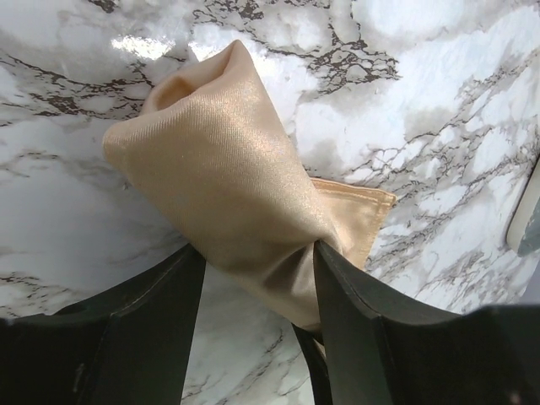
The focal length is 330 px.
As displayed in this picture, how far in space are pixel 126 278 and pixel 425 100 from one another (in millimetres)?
205

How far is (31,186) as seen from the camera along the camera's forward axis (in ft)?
0.35

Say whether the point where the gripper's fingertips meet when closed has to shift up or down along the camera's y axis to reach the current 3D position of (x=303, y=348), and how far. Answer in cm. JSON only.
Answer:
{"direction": "down", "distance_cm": 6.0}

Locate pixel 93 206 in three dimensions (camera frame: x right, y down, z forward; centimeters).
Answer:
(-6.5, 0.0, 11.9)

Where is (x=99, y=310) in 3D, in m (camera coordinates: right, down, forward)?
(-0.039, 0.023, 0.074)

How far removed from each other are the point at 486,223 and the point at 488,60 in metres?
0.19

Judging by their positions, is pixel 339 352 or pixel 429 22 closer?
pixel 339 352

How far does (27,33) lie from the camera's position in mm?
93

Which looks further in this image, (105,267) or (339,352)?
(105,267)

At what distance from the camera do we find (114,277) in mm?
134

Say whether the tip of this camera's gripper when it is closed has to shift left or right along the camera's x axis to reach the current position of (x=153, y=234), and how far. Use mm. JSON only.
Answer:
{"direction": "left", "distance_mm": 43}

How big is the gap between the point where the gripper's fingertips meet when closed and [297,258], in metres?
0.02

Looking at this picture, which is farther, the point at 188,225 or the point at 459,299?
the point at 459,299

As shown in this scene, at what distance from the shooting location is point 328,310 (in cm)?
11.3

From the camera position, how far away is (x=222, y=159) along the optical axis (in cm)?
11.3

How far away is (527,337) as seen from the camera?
3.1cm

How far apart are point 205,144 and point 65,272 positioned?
0.07 m

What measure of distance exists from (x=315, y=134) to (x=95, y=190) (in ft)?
0.34

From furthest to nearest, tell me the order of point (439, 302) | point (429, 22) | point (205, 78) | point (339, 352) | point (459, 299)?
point (459, 299)
point (439, 302)
point (429, 22)
point (205, 78)
point (339, 352)

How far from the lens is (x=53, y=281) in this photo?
0.396ft

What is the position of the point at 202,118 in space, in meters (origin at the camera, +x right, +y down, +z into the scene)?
(-0.022, -0.028, 0.104)

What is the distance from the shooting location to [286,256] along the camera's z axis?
151 mm

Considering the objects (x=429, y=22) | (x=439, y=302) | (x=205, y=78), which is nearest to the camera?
(x=205, y=78)

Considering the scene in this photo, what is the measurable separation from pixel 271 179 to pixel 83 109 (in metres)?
0.07

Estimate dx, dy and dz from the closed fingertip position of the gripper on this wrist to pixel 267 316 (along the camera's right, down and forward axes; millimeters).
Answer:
(4, 48, 52)

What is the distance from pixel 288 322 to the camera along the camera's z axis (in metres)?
0.21

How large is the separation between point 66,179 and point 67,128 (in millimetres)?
17
